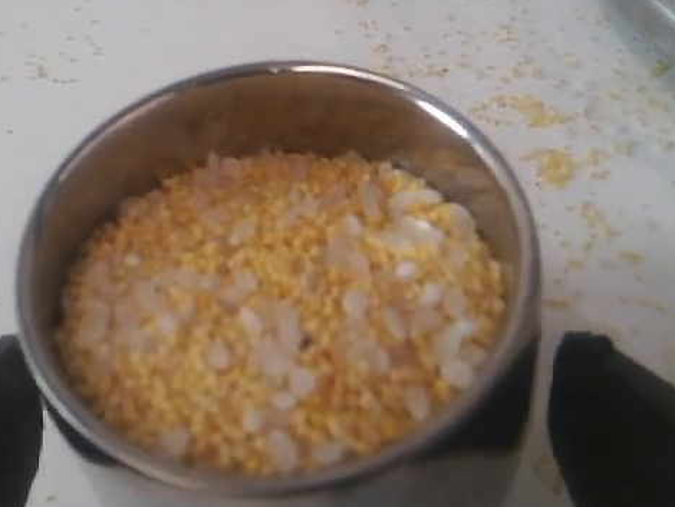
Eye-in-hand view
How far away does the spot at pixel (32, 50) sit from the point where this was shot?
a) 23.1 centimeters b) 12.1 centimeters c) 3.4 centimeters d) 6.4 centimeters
a
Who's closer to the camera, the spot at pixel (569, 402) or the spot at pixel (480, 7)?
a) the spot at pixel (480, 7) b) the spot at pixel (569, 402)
b
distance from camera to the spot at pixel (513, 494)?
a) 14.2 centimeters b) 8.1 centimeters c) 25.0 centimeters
a
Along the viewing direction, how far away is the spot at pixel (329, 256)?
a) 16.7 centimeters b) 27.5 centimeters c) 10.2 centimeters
c
